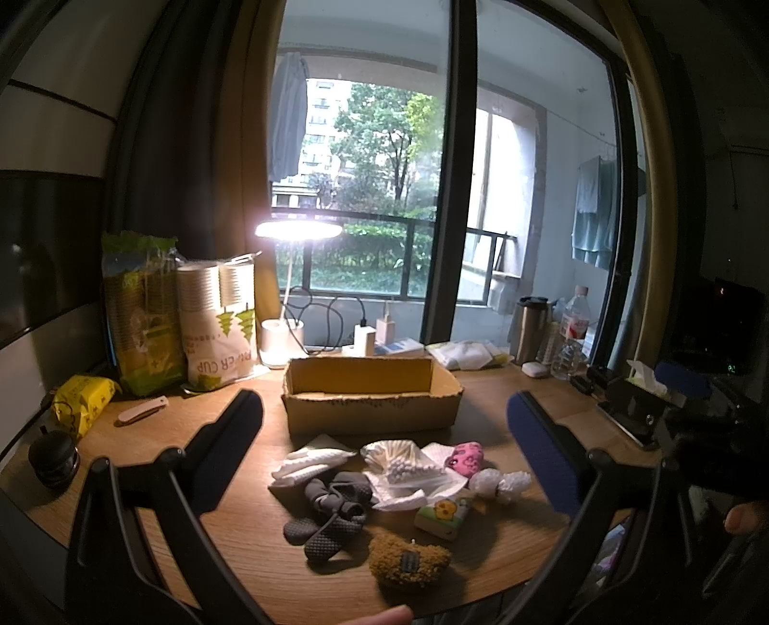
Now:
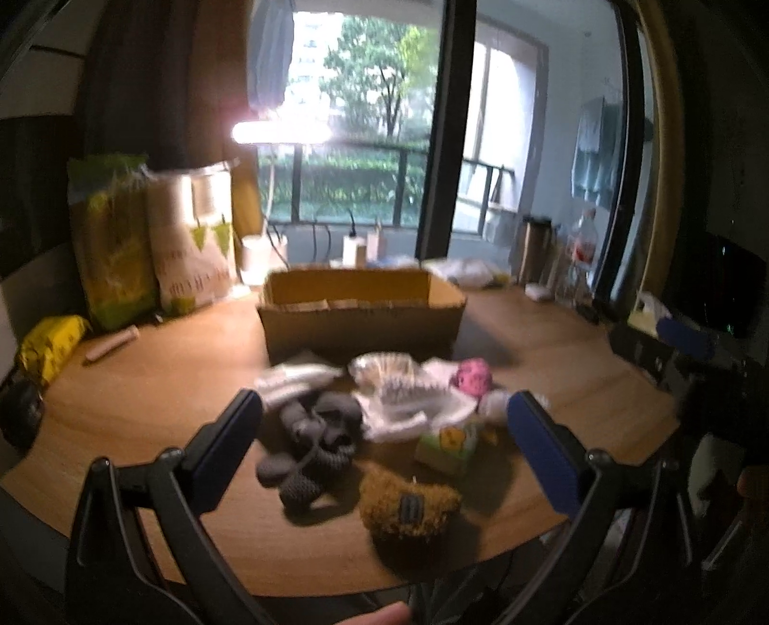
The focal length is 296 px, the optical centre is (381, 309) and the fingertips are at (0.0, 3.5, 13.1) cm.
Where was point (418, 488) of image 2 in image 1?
[416, 547]
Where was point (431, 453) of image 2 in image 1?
[427, 521]
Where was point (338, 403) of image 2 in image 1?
[352, 480]
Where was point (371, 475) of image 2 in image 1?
[379, 537]
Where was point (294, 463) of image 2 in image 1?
[317, 527]
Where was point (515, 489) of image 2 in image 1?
[500, 548]
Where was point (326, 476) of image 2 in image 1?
[343, 537]
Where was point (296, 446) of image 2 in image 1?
[318, 514]
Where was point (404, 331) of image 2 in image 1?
[408, 418]
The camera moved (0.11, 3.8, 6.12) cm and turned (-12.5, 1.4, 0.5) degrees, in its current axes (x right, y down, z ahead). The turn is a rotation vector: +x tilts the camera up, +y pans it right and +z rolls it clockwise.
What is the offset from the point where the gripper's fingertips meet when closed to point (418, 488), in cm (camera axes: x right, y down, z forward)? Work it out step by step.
In image 1: (416, 547)
Lens distortion: too large to triangulate
Depth: about 18.5 cm
Right of the camera: about 2.7 cm
Down from the camera: about 13.0 cm
From the fingertips = (right, down, depth) - fingertips = (2.7, 13.0, 18.5) - (0.0, 3.5, 13.1) = (2.7, 9.5, 5.4) cm
Between the fingers? no
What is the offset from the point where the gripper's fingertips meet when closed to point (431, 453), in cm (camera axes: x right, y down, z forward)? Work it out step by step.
In image 1: (427, 521)
Lens distortion: too large to triangulate
Depth: about 22.2 cm
Right of the camera: about 4.2 cm
Down from the camera: about 11.9 cm
From the fingertips = (right, down, depth) - fingertips = (4.2, 11.9, 22.2) - (0.0, 3.5, 13.1) = (4.2, 8.4, 9.1) cm
Between the fingers? no
